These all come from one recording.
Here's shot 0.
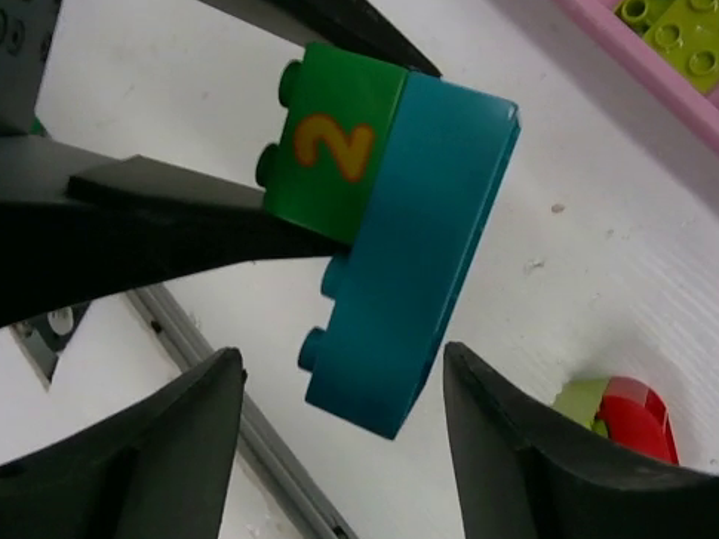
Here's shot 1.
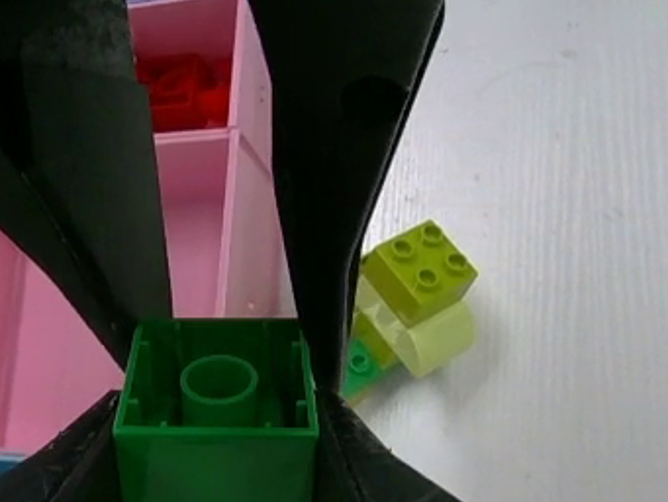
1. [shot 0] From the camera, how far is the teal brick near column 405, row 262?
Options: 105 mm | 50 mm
105 mm
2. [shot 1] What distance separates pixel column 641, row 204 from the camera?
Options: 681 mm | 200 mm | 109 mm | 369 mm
369 mm
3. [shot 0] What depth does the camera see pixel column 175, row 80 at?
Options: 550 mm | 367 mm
367 mm
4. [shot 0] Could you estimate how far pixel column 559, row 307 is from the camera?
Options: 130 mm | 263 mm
263 mm
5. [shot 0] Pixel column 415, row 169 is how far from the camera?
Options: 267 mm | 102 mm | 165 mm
102 mm
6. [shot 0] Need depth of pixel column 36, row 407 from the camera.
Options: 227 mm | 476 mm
476 mm
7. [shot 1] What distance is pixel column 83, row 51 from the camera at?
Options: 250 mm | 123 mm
123 mm
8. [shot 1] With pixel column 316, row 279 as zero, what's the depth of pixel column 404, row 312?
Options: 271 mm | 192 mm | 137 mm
192 mm
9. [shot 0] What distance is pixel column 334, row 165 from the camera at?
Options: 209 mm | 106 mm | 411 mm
106 mm
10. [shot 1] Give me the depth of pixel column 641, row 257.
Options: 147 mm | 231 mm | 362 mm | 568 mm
362 mm
